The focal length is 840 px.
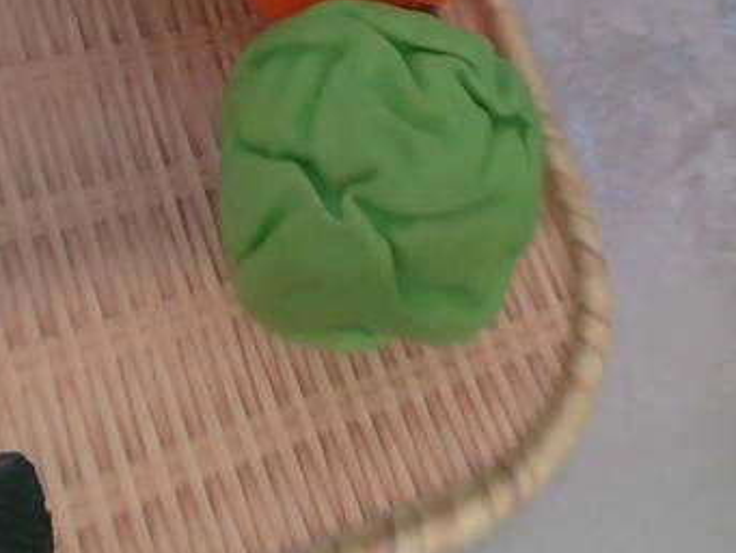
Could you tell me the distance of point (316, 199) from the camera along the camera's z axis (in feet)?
0.474

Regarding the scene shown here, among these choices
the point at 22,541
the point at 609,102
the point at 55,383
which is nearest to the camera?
the point at 22,541

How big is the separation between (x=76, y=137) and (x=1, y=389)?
5.8cm

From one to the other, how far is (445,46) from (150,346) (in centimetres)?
9.4

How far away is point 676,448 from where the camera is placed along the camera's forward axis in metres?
0.230

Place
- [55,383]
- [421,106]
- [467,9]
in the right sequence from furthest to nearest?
1. [467,9]
2. [55,383]
3. [421,106]

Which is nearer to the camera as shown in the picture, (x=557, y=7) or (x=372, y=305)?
(x=372, y=305)

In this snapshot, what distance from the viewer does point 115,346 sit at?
19.1 cm

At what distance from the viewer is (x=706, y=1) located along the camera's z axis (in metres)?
0.260

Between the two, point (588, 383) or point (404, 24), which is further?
point (588, 383)

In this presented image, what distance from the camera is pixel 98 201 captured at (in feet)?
0.637

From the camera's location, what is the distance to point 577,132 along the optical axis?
0.240 metres

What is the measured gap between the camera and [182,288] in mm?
196

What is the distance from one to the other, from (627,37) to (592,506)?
13.8 cm

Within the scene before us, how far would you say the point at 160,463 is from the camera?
0.186 meters

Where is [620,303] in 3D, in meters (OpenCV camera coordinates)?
(0.071, 0.007, 0.234)

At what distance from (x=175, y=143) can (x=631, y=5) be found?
0.148m

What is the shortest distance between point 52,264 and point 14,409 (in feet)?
0.104

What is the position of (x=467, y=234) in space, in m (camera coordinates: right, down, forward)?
(0.018, -0.007, 0.147)

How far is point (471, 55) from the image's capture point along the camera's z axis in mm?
153

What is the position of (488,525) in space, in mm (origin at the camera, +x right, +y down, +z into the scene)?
(27, 55, 189)

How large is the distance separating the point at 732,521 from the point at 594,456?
4.5 cm

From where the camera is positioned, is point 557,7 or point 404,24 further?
point 557,7
